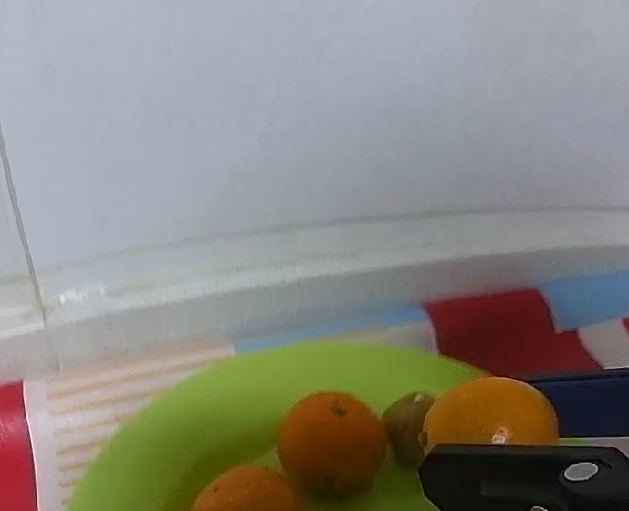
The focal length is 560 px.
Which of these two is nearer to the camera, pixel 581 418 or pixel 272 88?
pixel 581 418

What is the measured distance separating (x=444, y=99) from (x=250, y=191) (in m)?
0.104

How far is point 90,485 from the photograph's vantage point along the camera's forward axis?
0.176 m

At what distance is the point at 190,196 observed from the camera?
24.1 centimetres

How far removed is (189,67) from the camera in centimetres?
21.4

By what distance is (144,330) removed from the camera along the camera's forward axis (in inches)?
9.64

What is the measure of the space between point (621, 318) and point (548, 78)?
6.38 inches

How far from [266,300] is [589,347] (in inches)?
7.62

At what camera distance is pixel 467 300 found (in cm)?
30.4

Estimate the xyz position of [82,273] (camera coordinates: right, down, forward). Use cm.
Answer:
(-10.2, 0.5, 23.6)

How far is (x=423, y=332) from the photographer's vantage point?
280 mm

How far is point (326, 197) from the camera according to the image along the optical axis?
0.878 feet

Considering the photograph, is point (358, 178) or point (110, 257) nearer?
point (110, 257)

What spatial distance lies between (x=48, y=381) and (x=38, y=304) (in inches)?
1.42

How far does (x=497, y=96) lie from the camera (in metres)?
0.273

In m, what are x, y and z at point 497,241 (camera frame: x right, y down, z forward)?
(0.104, -0.012, 0.311)

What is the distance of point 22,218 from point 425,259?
0.639ft

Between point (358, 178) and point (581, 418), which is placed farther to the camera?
point (358, 178)

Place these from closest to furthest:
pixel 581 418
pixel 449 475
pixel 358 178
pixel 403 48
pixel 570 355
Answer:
pixel 449 475
pixel 581 418
pixel 403 48
pixel 358 178
pixel 570 355

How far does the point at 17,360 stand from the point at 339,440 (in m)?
0.147

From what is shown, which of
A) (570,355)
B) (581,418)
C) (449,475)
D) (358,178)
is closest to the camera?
(449,475)

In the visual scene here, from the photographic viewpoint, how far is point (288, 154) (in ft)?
0.817

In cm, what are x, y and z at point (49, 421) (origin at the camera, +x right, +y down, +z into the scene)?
(-11.3, 6.7, 21.2)
